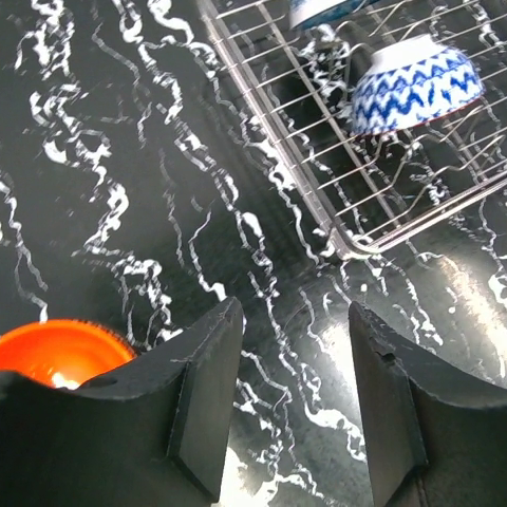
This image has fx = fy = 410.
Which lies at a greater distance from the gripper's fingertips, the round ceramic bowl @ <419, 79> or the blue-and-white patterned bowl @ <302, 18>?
the blue-and-white patterned bowl

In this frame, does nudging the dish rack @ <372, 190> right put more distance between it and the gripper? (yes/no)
yes

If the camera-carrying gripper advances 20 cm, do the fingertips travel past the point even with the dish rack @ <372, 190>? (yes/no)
no

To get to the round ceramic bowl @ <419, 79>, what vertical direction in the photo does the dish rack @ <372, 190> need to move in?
up

